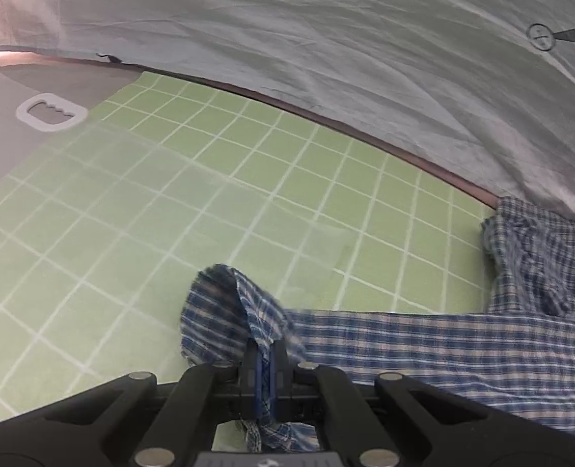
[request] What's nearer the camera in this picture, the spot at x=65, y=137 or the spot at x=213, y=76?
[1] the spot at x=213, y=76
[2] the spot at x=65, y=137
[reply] [2]
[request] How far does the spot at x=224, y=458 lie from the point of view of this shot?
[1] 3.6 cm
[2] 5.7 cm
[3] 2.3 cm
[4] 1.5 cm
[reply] [2]
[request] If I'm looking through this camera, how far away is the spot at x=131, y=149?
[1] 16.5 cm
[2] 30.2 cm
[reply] [2]
